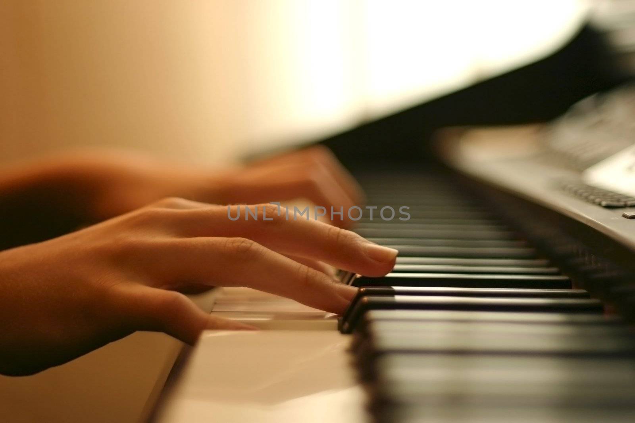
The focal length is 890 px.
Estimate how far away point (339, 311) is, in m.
0.34
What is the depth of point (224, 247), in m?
0.34
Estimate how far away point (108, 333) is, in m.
0.34
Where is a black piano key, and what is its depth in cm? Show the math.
Position in the image: (485, 328)
Endpoints: (355, 330), (628, 330)
Span in pixels = 628 - 355 = 273 px
Real span: about 9.0 cm
Depth = focal length * real span / span in pixels = 890 * 9.0 / 273 = 29.3 cm
